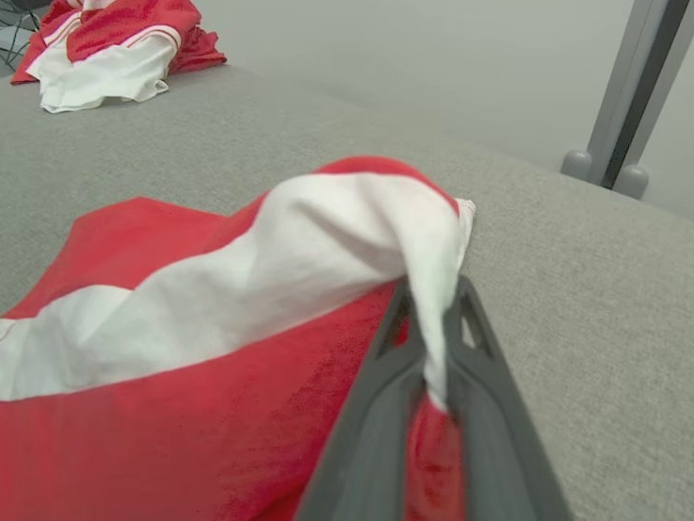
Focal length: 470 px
Q: From the camera, how far is the point at <655, 89> in mm?
A: 496
Q: Work out whether the point at <612, 428> or the point at <352, 50> is the more distant one.
A: point at <352, 50>
Q: Of the point at <23, 39> and the point at <440, 18>, which sits deeper in the scene?
A: point at <23, 39>
Q: Tell me how far into the scene the point at <309, 129> sits, measured from the camera. (Unit: mm)
A: 404
Q: Judging from the image, how far is the point at <23, 39> from the point at <352, 50> in mm?
A: 1561
